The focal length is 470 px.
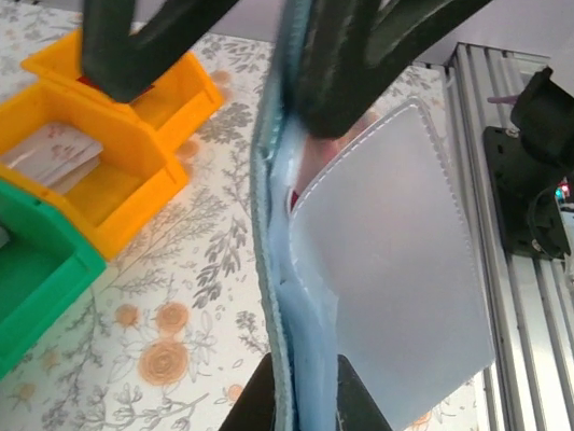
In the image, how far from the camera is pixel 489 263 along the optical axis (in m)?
0.48

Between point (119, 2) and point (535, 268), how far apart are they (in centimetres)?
49.0

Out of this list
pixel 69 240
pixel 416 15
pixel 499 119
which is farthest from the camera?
pixel 499 119

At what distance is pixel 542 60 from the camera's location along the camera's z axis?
2.402 feet

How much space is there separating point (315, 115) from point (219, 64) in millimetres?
616

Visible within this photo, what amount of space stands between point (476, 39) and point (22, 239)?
70.0 centimetres

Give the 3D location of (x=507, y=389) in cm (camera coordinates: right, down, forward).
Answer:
(19.1, 15.0, 39.7)

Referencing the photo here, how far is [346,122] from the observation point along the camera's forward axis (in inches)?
3.58

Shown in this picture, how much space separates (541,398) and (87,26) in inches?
17.17

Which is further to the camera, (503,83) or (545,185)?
(503,83)

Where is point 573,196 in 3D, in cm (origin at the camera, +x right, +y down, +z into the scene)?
(34.0, -2.3, 54.0)

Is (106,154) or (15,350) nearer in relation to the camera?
(15,350)

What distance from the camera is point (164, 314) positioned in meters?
0.42

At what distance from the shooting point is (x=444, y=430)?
0.37 meters

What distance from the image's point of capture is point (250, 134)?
574 millimetres

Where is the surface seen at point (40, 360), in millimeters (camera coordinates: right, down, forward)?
(-200, 118, 382)

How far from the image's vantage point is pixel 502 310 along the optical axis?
1.456 ft

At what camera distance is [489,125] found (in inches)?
24.41

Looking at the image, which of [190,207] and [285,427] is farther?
[190,207]

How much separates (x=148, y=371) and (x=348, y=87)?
0.35 metres

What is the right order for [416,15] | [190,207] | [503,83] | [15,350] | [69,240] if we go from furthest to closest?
[503,83] → [190,207] → [69,240] → [15,350] → [416,15]

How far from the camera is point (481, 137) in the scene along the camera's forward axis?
598 mm

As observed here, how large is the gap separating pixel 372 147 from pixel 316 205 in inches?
0.56
